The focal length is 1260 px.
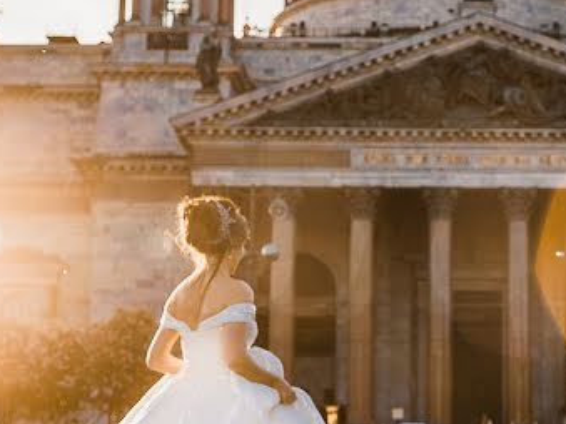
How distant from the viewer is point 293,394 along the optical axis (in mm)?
6366

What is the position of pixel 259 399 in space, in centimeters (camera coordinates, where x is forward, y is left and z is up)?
(625, 11, -93)

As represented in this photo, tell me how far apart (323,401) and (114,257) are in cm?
868

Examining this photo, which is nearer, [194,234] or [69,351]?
[194,234]

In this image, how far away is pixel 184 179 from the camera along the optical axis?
43718 millimetres

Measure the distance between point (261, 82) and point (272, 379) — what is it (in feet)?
135

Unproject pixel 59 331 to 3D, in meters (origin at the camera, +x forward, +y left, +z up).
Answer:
(35.78, 6.21, -3.34)

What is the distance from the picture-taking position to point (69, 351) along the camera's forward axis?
34.1 metres

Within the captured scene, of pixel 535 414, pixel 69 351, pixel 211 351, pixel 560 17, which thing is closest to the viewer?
pixel 211 351

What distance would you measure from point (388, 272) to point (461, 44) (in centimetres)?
898

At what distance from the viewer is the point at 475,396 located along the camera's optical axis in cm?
4433

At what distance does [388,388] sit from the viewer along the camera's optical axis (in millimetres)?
43594

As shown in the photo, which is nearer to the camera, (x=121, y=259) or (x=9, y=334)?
(x=9, y=334)

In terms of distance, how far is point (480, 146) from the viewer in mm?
39333

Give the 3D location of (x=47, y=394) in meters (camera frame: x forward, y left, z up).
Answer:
(33.84, 6.19, -4.84)

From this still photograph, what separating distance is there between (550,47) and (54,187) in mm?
18797

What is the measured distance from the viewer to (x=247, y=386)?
6317mm

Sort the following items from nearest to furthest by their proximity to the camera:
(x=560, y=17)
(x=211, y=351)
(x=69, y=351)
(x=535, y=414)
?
(x=211, y=351), (x=69, y=351), (x=535, y=414), (x=560, y=17)

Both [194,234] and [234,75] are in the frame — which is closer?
[194,234]

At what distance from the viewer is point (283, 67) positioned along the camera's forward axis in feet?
156

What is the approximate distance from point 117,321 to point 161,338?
96.7 feet

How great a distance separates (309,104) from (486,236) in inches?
344

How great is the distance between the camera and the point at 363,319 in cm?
3834
